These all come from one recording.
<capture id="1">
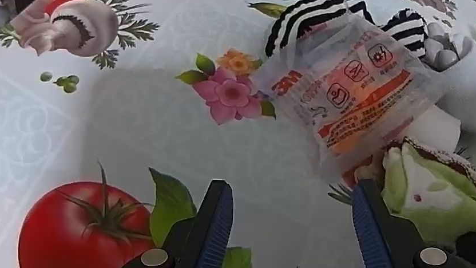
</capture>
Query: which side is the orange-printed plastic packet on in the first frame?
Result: right
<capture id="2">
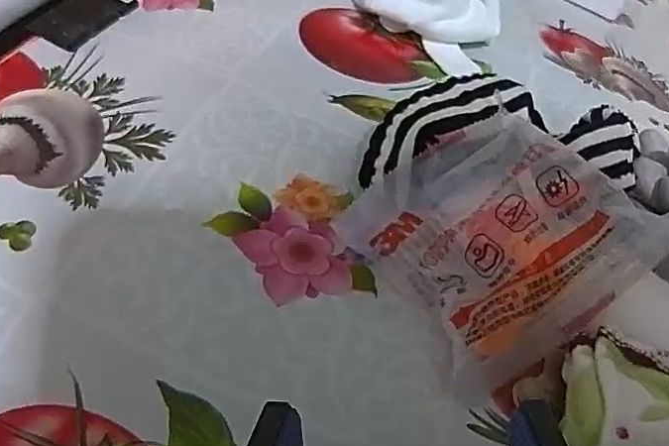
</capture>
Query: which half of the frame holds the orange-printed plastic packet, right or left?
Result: right
